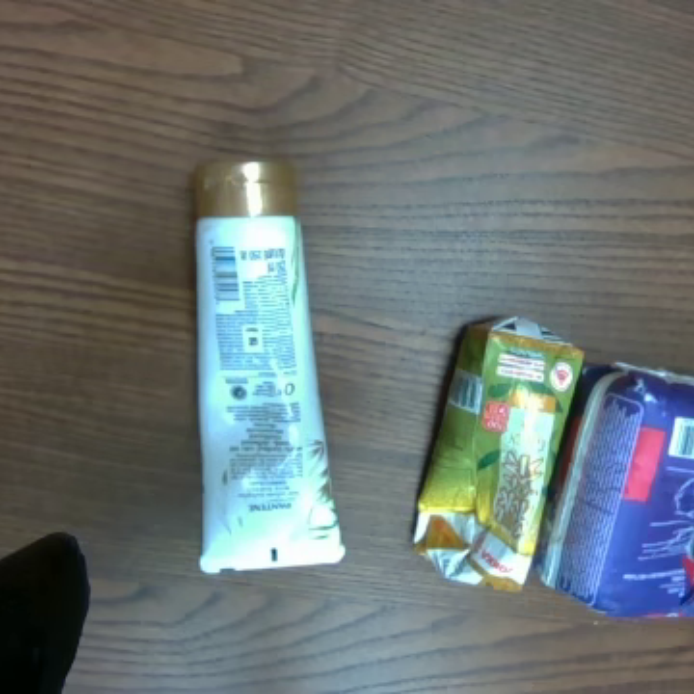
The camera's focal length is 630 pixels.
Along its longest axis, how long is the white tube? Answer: 0.209 meters
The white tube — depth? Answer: 0.325 meters
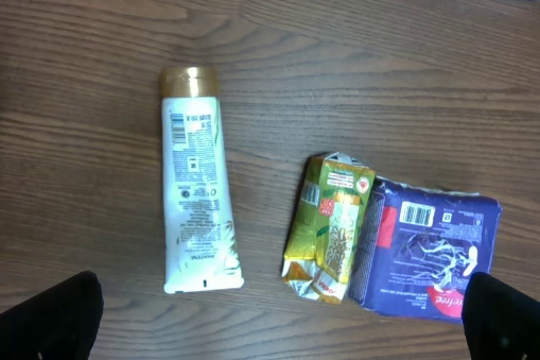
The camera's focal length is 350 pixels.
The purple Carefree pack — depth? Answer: 0.316 meters
